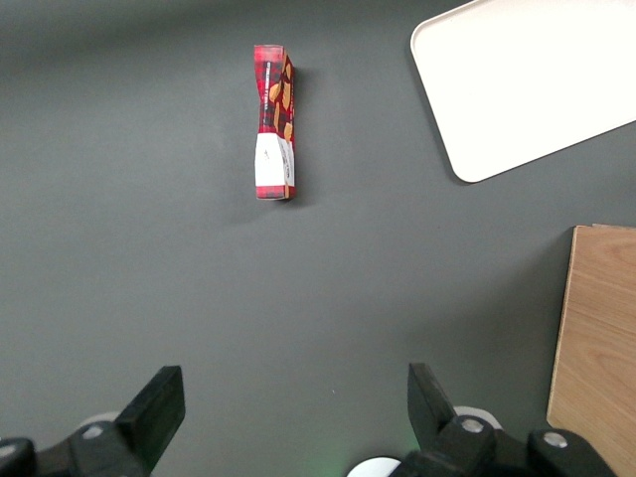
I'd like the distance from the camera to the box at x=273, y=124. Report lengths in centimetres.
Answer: It's about 53.3 centimetres away.
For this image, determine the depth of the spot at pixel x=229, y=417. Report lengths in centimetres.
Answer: Somewhere near 69.9 centimetres.
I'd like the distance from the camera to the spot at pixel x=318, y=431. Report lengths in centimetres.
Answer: The camera is 69.8 centimetres from the spot at pixel x=318, y=431.
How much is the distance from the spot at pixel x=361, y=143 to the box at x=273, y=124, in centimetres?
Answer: Just about 16.4 centimetres.
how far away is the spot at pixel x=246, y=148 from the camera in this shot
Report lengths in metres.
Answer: I'd estimate 0.638 metres.
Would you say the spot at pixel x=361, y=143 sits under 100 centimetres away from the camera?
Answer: Yep
